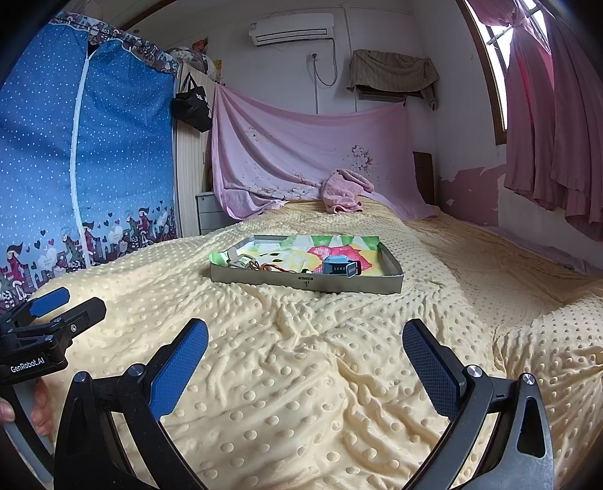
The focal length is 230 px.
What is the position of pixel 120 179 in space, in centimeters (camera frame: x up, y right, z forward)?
(34.8, -85.8, 79.5)

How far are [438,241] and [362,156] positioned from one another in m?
1.12

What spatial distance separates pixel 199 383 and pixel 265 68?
239.0cm

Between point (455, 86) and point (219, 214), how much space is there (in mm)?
2013

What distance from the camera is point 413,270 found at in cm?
46.2

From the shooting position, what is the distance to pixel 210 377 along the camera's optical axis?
19.3 cm

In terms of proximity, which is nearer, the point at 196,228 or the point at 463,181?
the point at 463,181

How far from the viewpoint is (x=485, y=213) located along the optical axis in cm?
106.1

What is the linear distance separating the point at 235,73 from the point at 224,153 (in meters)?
0.98

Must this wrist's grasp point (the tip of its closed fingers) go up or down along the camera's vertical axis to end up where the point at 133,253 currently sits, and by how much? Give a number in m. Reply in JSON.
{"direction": "up", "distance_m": 0.037}

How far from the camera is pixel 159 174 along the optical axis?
1.07m

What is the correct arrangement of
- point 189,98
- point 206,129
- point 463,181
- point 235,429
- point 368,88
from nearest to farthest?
point 235,429 < point 189,98 < point 463,181 < point 206,129 < point 368,88

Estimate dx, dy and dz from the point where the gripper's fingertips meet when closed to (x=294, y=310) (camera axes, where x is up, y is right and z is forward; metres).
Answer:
(-0.042, -0.014, 0.187)

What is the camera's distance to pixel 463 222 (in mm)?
1159

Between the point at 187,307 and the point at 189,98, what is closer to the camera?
the point at 187,307

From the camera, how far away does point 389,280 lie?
0.36 meters

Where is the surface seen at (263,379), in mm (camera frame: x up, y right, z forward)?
(-119, -38, 196)

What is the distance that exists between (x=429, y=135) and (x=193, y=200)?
2.03 metres

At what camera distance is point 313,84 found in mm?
1653

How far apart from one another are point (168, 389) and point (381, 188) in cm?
189.5

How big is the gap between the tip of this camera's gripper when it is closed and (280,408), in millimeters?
99

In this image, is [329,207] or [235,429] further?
[329,207]

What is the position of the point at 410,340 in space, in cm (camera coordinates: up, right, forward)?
(-4.1, 5.1, 9.6)

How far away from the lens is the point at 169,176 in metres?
1.17

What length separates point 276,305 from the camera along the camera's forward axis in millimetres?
322

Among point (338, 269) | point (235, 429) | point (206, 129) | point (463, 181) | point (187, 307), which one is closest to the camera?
point (235, 429)

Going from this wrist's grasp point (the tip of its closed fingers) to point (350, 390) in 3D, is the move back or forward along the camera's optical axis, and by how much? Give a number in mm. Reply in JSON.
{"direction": "forward", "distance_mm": 58}
